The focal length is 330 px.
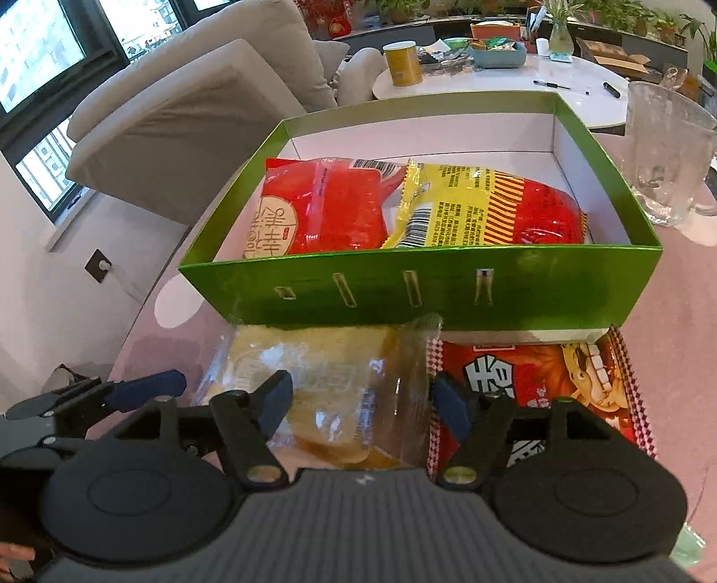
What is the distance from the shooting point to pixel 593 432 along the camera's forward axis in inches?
2.51

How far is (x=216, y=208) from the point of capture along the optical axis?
8.79 inches

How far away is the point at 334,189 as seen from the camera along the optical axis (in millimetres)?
203

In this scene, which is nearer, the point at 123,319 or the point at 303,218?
the point at 303,218

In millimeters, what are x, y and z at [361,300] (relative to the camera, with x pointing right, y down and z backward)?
(0, 1, -182)

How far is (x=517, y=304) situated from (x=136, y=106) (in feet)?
1.963

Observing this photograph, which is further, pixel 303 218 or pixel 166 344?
pixel 166 344

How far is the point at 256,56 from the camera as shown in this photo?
367mm

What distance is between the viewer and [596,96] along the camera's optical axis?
0.522 m

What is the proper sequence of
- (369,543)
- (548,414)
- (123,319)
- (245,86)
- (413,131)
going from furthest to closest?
(123,319), (245,86), (413,131), (548,414), (369,543)

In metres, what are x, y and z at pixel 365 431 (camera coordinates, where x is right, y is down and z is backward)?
(0.001, 0.054, -0.128)

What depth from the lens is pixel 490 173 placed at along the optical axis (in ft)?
0.612

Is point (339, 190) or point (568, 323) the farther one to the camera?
point (339, 190)

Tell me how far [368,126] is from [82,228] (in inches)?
39.84

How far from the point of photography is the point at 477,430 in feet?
0.236

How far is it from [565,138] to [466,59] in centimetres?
77.3

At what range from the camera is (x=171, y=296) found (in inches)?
11.29

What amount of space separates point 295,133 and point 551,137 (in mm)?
257

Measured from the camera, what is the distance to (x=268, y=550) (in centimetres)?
3.7

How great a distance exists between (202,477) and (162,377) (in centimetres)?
16.3

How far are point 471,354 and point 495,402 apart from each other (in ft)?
0.236

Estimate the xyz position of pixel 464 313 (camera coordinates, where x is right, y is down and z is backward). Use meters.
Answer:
(0.055, 0.008, -0.175)

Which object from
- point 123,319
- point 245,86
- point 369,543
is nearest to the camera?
point 369,543
